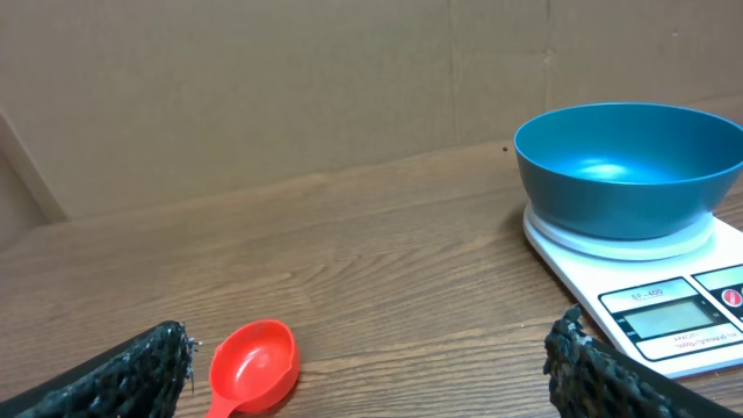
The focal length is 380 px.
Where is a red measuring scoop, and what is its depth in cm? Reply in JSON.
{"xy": [253, 370], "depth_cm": 28.3}
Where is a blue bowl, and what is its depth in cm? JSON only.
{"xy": [630, 166], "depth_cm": 37.3}
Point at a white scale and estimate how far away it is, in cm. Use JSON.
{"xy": [656, 288], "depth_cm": 27.5}
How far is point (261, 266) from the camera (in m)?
0.416
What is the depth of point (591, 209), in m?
0.285
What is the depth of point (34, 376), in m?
0.330
